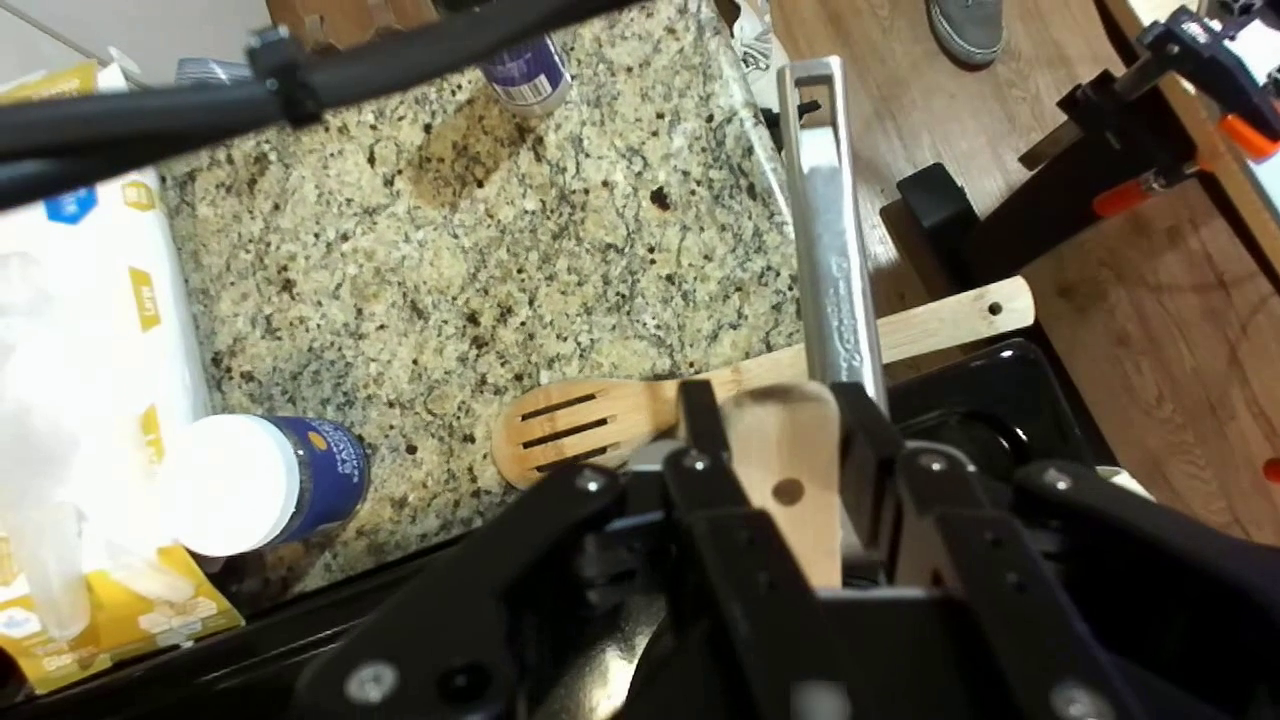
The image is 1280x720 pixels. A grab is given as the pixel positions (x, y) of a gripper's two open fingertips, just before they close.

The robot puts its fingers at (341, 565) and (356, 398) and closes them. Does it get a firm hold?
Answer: No

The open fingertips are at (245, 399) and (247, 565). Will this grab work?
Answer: Yes

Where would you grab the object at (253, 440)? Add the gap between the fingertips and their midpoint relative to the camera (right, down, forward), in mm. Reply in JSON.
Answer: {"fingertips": [[259, 395], [264, 567]], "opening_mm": 86, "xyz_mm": [-192, 60, 367]}

